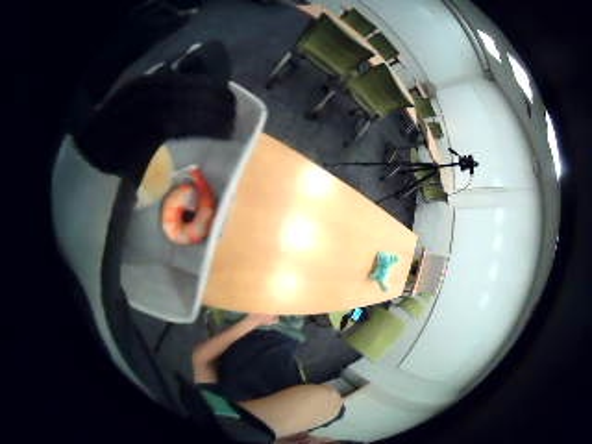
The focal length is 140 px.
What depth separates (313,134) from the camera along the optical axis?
1.344 metres

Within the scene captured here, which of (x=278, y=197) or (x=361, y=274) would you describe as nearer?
(x=278, y=197)

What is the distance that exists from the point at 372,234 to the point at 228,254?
20.72 inches

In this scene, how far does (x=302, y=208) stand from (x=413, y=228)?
10.851 ft

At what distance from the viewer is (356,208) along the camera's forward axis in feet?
1.568

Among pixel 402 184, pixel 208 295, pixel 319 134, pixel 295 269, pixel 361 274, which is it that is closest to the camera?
pixel 208 295

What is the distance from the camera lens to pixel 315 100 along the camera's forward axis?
4.503 ft

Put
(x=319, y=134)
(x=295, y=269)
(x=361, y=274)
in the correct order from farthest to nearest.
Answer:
1. (x=319, y=134)
2. (x=361, y=274)
3. (x=295, y=269)

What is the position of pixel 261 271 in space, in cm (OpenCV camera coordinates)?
(-9.6, 14.2, 32.4)

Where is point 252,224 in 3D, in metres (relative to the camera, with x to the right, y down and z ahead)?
(-0.110, 0.025, 0.309)

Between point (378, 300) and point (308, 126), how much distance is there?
5.232 ft

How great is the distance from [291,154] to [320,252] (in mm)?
293

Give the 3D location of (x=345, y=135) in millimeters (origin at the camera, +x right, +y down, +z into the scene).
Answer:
(554, -973, 1558)

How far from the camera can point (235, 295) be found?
0.956ft

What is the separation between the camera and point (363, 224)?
1.652 feet

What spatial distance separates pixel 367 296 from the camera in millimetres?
561

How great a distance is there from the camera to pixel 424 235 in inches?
86.79

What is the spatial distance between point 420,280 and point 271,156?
68.86 inches

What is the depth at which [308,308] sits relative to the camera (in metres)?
0.401

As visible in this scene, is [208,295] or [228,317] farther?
[228,317]

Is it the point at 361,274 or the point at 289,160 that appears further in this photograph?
the point at 361,274

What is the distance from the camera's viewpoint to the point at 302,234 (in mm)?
376

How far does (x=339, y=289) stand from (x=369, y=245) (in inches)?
8.45
